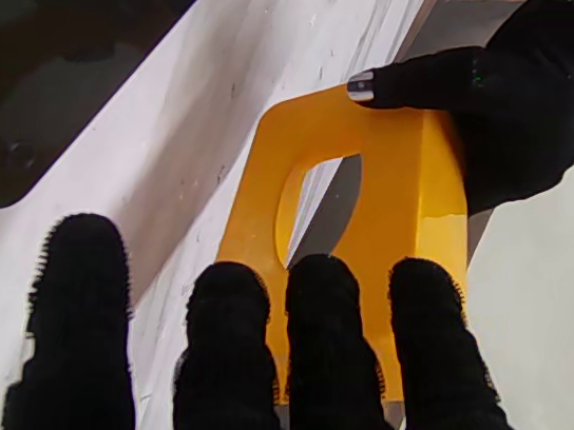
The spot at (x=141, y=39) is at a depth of 0.233 meters.
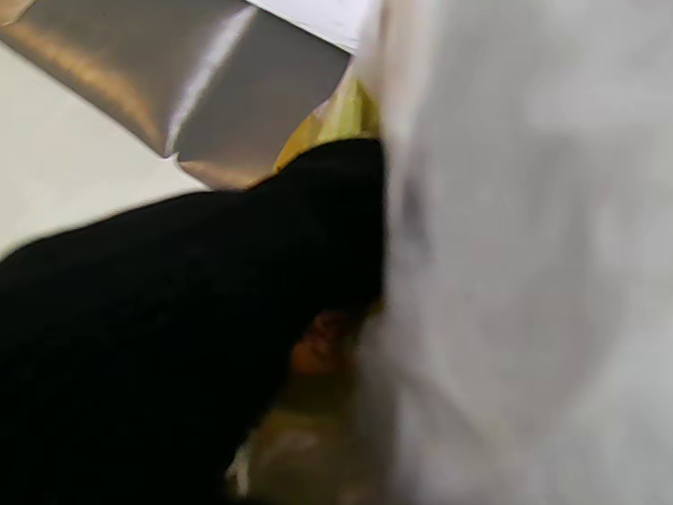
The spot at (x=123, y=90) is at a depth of 0.531 meters.
